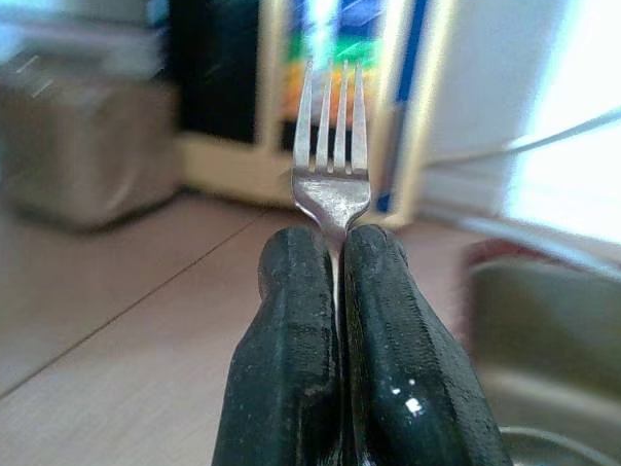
1. I'm trying to figure out if the metal fork at (331, 193) or the surface at (25, 338) is closer to the camera. Which?
The metal fork at (331, 193).
2. I'm trying to figure out if the surface at (501, 250) or the surface at (398, 146) is closer to the camera. Which?
The surface at (398, 146).
3. I'm trying to figure out if the surface at (398, 175) or the surface at (575, 432) is closer to the camera. Which?
The surface at (398, 175).
